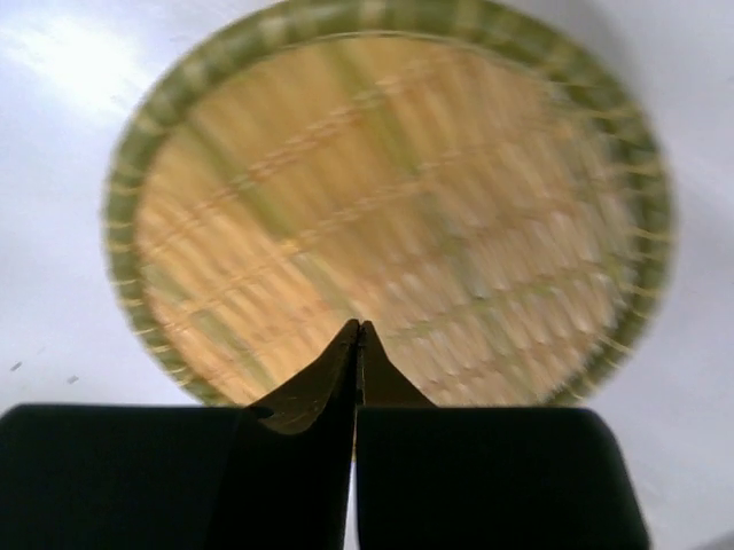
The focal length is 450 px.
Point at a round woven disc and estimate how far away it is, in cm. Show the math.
Pixel: (427, 169)
Endpoints: (109, 202), (669, 202)
Size in the image = 669 - 109 = 560 px
Actual size ≈ 18.0 cm
Depth = focal length * actual size / size in the image = 450 * 18.0 / 560 = 14.5 cm
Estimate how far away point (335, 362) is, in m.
0.105
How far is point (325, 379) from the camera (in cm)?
9.4
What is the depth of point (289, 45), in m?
0.119
